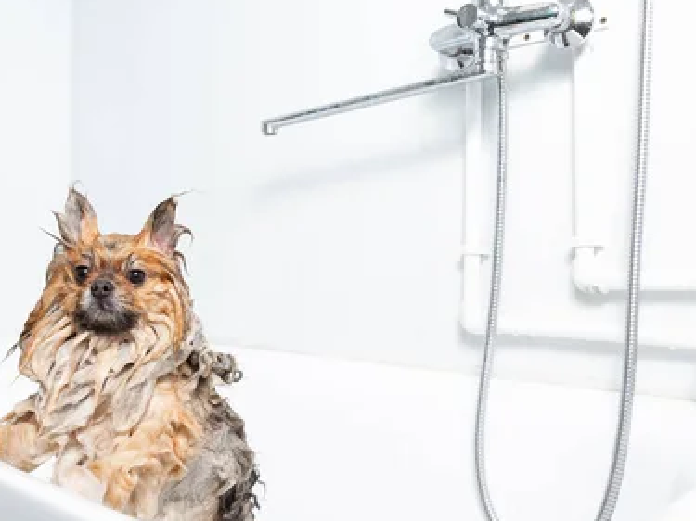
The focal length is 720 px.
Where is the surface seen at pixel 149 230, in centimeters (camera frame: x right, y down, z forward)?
(-20, -3, 71)

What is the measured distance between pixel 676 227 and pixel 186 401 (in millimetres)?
725

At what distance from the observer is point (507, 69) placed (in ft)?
3.94

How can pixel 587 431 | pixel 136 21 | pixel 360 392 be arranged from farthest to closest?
pixel 136 21
pixel 360 392
pixel 587 431

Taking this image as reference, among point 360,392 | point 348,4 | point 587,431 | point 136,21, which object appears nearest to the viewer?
point 587,431

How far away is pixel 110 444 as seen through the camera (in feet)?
2.15

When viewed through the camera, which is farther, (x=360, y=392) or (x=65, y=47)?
(x=65, y=47)

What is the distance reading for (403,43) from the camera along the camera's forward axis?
4.42 feet

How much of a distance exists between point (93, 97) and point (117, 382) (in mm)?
1599

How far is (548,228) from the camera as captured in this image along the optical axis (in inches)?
45.7

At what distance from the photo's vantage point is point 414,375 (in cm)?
121

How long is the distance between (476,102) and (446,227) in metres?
0.22

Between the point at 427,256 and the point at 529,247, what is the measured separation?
7.6 inches

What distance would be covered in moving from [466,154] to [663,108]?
0.99 ft

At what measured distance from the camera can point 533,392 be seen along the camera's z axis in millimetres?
1070

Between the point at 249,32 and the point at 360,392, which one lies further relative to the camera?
the point at 249,32

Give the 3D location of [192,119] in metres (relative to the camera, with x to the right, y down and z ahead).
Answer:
(-0.39, -0.35, 1.76)

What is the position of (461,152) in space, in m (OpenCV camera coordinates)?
(0.19, -0.18, 1.25)

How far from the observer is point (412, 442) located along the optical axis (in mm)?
1115

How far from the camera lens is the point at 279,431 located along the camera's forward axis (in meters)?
1.23

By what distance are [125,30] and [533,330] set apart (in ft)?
4.68

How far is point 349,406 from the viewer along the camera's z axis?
3.87ft

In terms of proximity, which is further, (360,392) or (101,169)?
(101,169)
